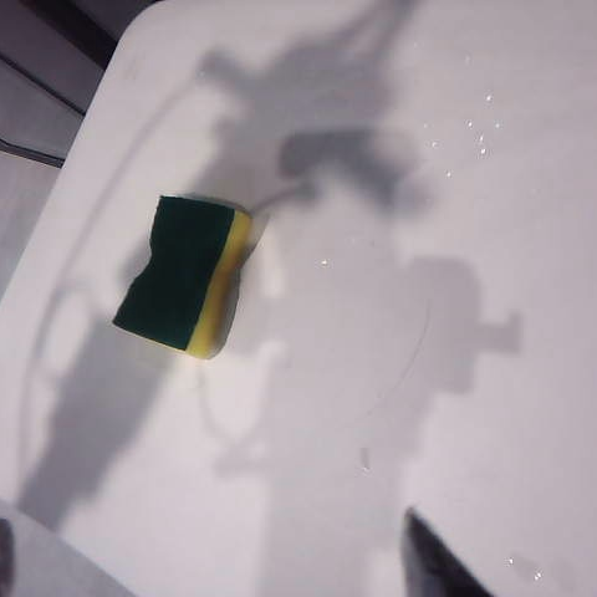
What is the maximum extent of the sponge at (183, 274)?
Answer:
approx. 10.6cm
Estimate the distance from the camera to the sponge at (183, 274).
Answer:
approx. 38.8cm
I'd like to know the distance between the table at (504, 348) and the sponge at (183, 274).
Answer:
approx. 20.8cm
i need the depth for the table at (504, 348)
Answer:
approx. 29.0cm
